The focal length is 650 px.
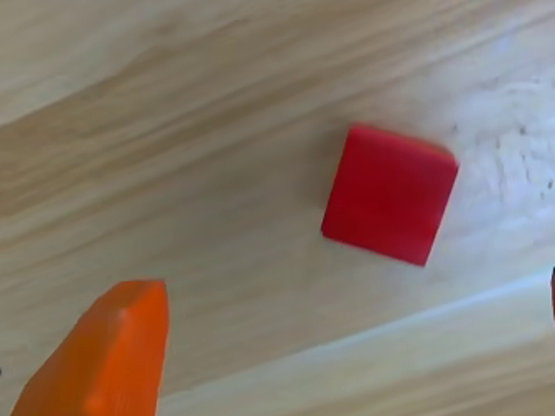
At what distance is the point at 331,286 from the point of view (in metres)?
0.278

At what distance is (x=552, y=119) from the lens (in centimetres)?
24.9

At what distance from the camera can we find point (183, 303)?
0.953 feet

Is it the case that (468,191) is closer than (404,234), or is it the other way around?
(404,234)

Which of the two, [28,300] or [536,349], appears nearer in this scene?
[536,349]

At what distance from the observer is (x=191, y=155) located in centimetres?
27.5

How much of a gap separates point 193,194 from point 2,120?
8.7 centimetres

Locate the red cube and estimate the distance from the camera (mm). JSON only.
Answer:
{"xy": [389, 194], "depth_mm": 225}

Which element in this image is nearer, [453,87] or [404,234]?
[404,234]

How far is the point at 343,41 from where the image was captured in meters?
0.256

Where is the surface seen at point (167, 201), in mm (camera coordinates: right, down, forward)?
(-46, -2, 281)

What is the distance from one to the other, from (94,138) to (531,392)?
0.218m

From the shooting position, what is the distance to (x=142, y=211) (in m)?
0.284

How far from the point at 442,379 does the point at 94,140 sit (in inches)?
7.18

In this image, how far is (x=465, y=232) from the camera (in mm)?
264

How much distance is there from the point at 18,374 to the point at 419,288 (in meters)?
0.194

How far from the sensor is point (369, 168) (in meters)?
0.224

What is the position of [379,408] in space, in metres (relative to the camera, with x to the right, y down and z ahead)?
(0.047, 0.092, 0.288)
